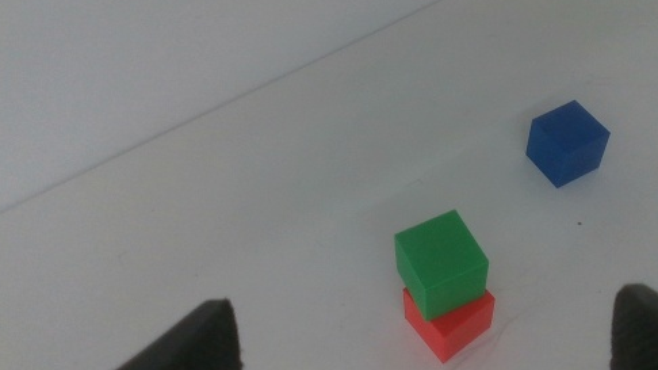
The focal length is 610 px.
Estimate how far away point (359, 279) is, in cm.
54.4
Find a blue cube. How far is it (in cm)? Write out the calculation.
Location: (569, 136)
Opposite edges: (539, 168), (593, 117)
Size in the image = √((593 − 539)² + (168 − 117)²) = 74 px
Physical size ≈ 7.0 cm
Distance from the camera = focal length × physical size / size in the image = 610 × 7.0 / 74 = 57.7 cm
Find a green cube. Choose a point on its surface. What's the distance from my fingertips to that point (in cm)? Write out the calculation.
Where the fingertips would meet: pixel (437, 333), depth ≈ 11.9 cm
Green cube: pixel (443, 263), depth ≈ 41.6 cm
Ahead = object depth − fingertip depth = 41.6 − 11.9 = 29.7 cm
Right of the fingertips ≈ 1.3 cm
Down from the fingertips ≈ 2.4 cm
Straight-line distance = √(ahead² + right² + down²) = √(29.7² + 1.3² + 2.4²) = 29.8 cm
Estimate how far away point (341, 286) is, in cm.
54.0
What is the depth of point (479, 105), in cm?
66.5
